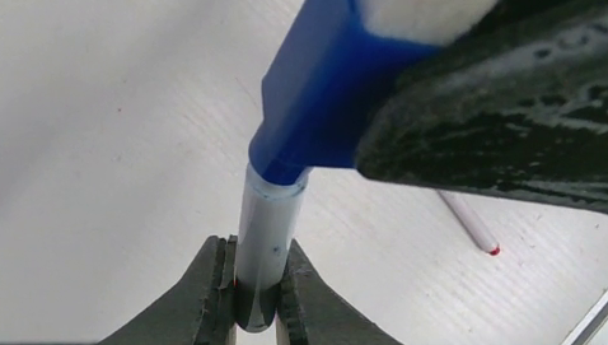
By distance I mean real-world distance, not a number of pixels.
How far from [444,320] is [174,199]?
0.622 ft

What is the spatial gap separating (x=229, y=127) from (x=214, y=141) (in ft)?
0.037

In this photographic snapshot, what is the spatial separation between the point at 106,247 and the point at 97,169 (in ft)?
0.141

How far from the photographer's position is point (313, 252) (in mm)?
327

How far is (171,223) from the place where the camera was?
301 millimetres

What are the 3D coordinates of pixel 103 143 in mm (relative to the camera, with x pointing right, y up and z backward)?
(-105, 15, -283)

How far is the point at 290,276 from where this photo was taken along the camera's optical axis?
0.348 feet

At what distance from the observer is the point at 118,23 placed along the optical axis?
0.275 m

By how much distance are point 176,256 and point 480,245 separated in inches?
7.44

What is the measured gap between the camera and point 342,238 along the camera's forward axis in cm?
33.1

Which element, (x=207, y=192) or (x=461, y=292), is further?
(x=461, y=292)

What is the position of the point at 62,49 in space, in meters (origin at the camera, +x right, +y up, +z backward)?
(-0.122, 0.062, -0.270)

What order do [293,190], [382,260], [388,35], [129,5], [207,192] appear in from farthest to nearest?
1. [382,260]
2. [207,192]
3. [129,5]
4. [293,190]
5. [388,35]

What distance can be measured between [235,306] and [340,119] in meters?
0.043

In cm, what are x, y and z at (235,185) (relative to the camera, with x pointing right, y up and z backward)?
(-3.8, -0.7, -30.7)

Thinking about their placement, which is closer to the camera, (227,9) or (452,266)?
(227,9)

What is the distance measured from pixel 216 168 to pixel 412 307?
153 mm

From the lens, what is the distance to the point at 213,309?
0.296ft

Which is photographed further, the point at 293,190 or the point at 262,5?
the point at 262,5

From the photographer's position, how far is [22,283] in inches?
11.17

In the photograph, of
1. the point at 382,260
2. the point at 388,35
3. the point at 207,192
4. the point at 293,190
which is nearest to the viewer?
the point at 388,35

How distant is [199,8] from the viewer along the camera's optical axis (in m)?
0.285

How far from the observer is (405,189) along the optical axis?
335 millimetres
